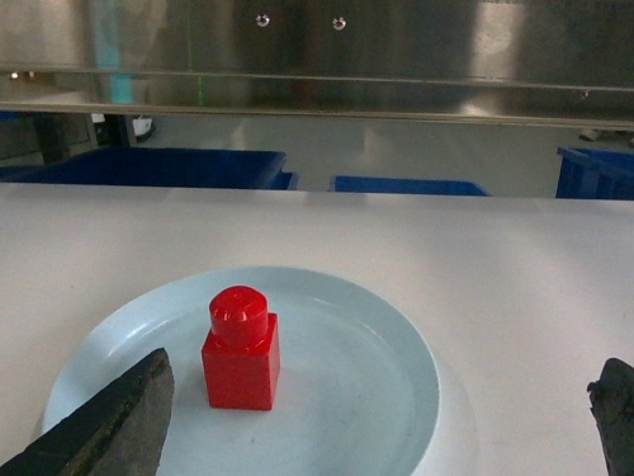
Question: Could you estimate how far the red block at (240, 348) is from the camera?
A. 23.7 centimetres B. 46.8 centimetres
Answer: A.

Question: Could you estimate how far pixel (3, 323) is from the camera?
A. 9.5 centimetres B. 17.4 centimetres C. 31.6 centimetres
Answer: C.

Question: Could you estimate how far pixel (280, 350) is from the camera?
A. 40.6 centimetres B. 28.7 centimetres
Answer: B.

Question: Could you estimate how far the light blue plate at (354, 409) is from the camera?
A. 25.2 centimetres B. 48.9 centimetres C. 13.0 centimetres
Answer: A.

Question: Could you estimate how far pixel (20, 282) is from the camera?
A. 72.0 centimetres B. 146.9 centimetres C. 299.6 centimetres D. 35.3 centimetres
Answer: D.

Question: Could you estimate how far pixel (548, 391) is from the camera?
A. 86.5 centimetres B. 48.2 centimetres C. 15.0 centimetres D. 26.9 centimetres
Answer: D.

